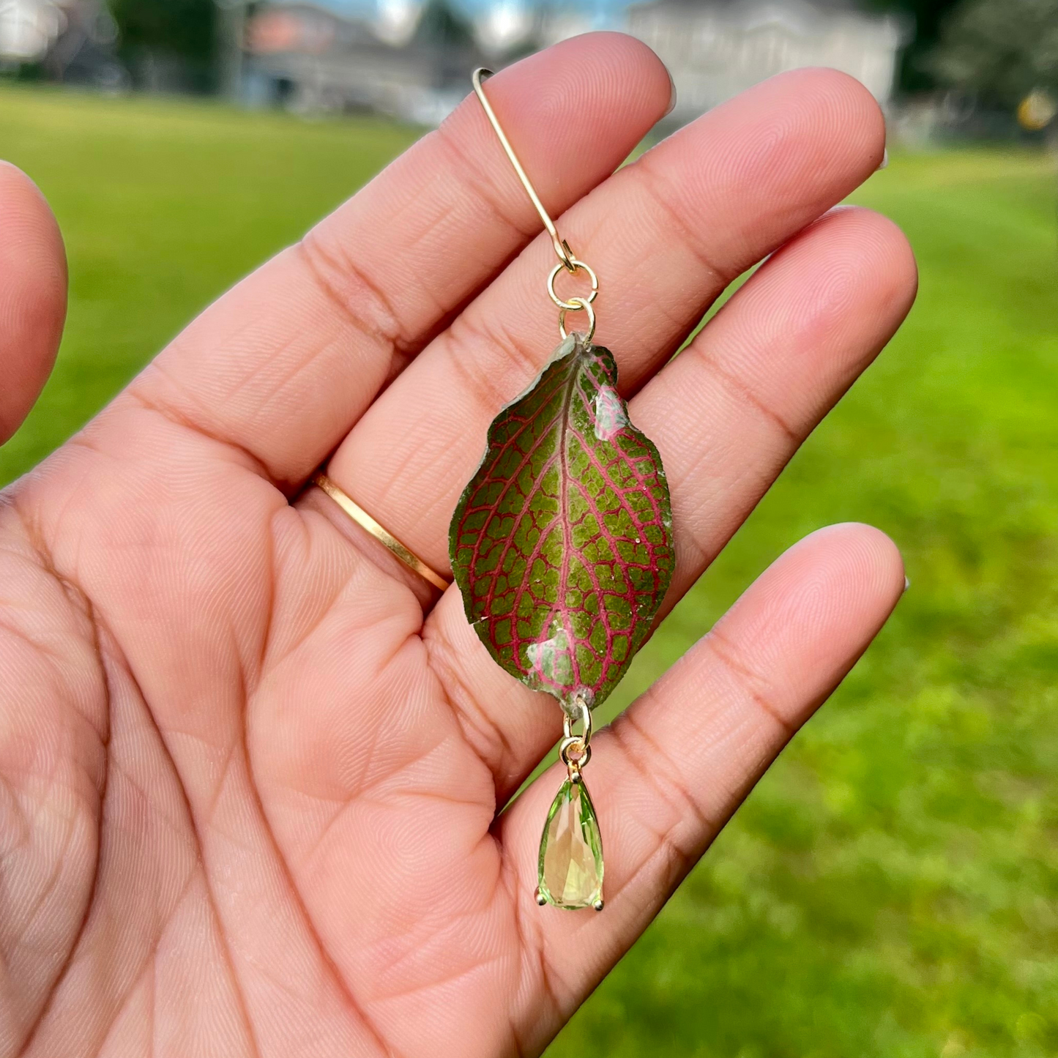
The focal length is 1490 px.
The distance from the camera to the gold ear wire hook at (522, 173) comes out to 17.1cm.
By real-world size, the winner out of the gold ear wire hook at (522, 173) and the preserved leaf pendant at (563, 553) is the preserved leaf pendant.
A gripper closing on the green teardrop gemstone at (572, 851) needs an opening of about 0.6cm.
The physical width of the preserved leaf pendant at (563, 553) comes out to 2.4cm.
